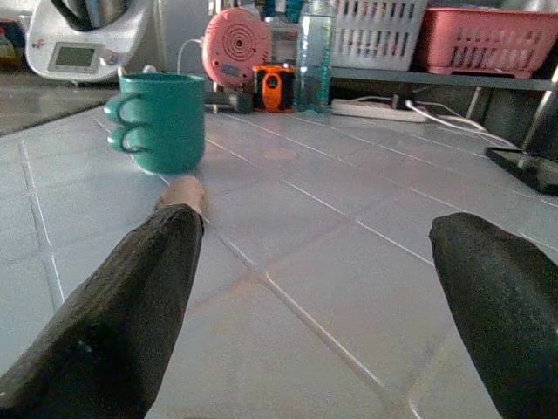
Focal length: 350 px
Q: The spot at column 534, row 341 and the spot at column 273, row 380: which of them is farther from the lens?
A: It's the spot at column 273, row 380.
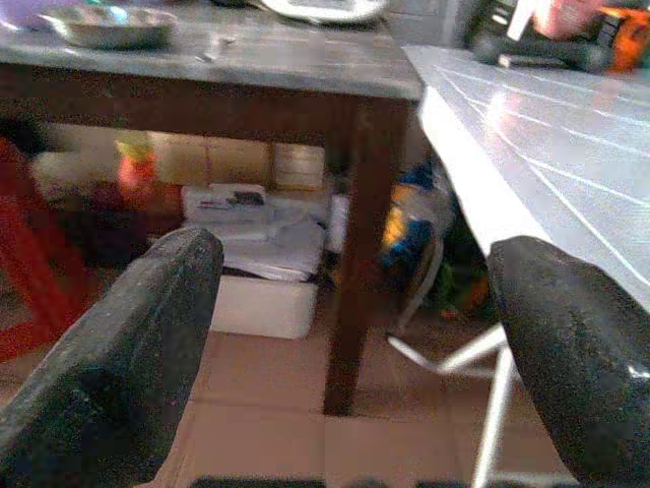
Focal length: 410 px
Q: The spot at column 179, row 190 and the spot at column 36, row 65: which of them is farther from the lens?
A: It's the spot at column 179, row 190.
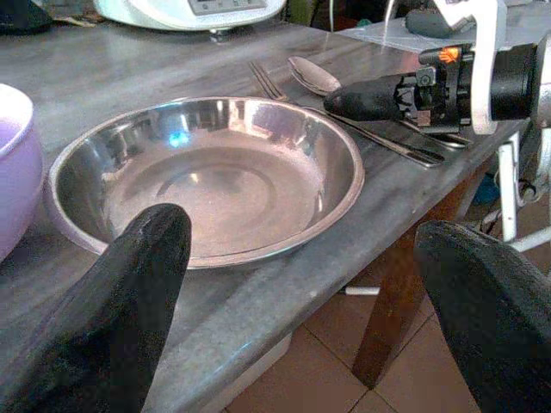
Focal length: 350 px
Q: The spot at column 231, row 120 and the spot at column 146, row 382: which of them is farther from the lens?
A: It's the spot at column 231, row 120.
